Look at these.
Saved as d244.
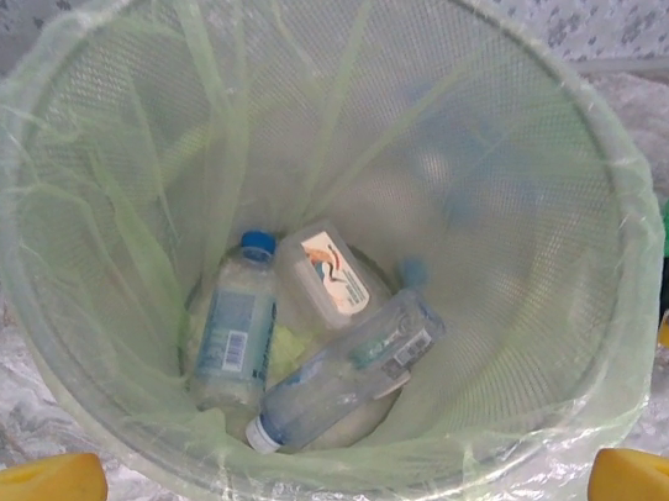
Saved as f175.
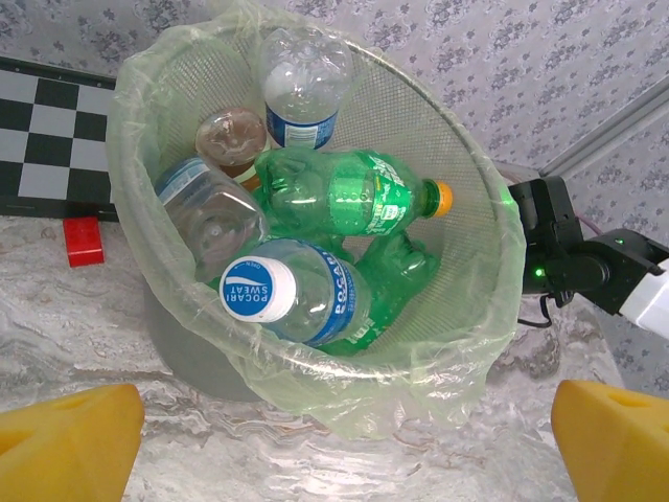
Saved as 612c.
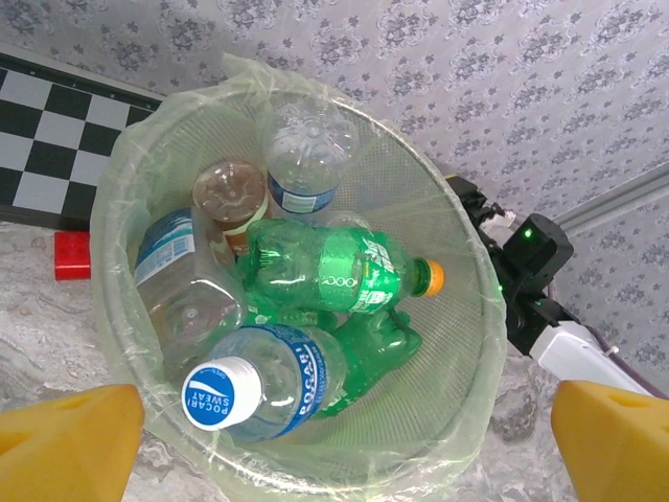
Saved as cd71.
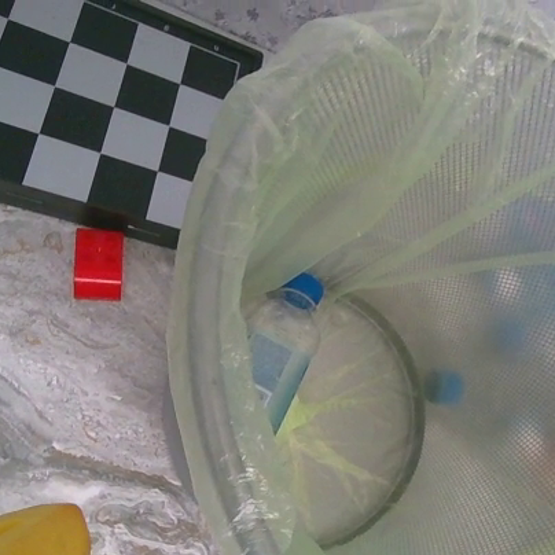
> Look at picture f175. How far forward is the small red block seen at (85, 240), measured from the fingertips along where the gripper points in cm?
31.9 cm
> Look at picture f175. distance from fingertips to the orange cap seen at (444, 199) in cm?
26.6 cm
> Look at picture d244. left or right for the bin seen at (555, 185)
right
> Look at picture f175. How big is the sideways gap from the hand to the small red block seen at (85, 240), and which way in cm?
left: 27.3 cm
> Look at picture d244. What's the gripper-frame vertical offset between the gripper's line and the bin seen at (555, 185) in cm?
up: 1.6 cm
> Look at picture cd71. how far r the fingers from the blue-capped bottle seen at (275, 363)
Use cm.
28.9 cm
